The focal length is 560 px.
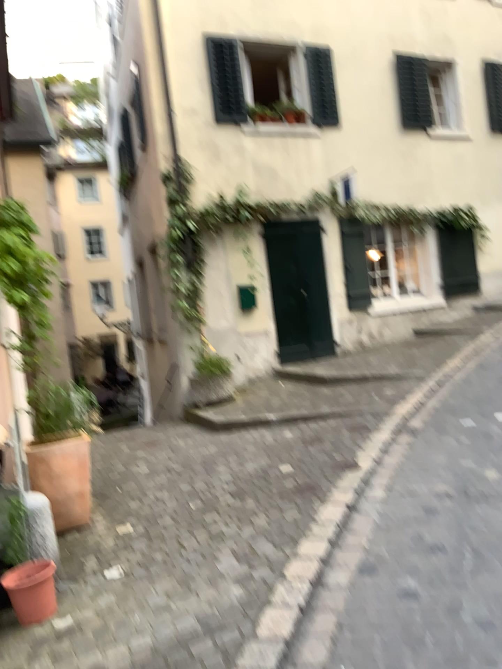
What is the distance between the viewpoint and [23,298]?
13.1ft

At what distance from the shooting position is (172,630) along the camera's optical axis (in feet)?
8.11

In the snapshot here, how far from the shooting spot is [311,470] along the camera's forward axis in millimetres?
4199

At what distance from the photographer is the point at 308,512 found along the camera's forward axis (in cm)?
348

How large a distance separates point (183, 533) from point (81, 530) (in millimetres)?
846

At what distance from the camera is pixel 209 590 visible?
275cm

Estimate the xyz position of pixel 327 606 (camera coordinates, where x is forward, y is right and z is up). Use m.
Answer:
(2.50, 0.33, -1.22)

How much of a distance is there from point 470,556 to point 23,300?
3.28 m

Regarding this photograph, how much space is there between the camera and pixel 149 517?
3.92 meters

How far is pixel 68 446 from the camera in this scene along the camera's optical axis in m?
3.92

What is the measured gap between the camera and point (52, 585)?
2.87m

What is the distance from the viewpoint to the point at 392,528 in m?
3.15

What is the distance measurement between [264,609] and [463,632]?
829 mm

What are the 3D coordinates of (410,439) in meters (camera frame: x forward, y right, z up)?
(4.57, 1.29, -0.87)

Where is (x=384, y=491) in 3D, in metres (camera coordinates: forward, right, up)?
(3.66, 0.86, -1.03)
